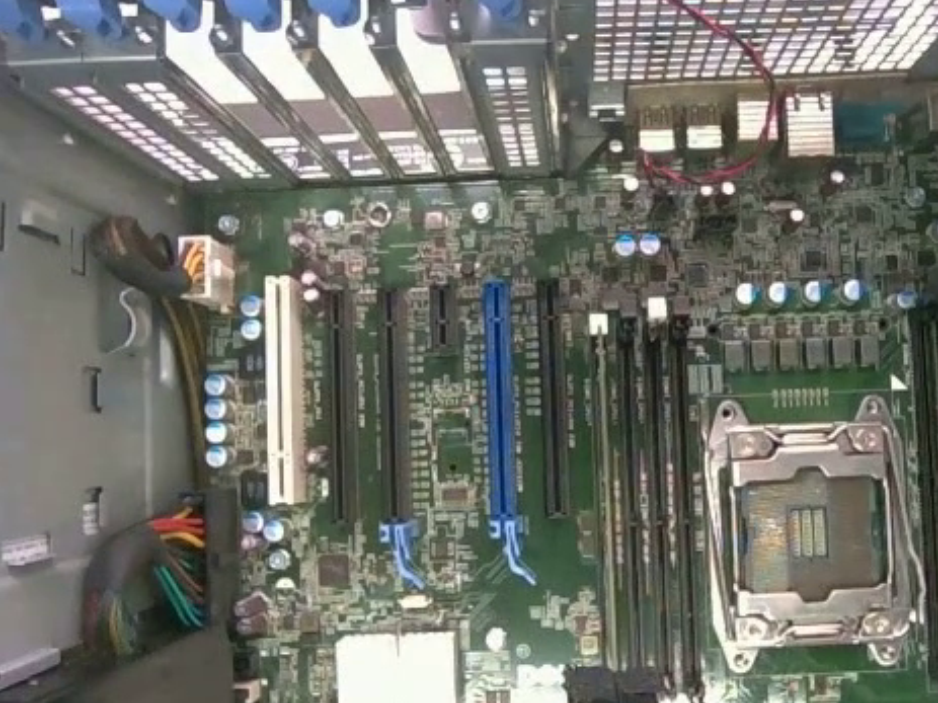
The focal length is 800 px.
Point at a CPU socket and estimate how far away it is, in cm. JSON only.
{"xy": [807, 501], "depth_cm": 30.2}
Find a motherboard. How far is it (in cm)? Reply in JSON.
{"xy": [608, 418], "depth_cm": 30.6}
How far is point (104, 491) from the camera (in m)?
0.25
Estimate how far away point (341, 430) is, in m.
0.30
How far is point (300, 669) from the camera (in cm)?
30.4
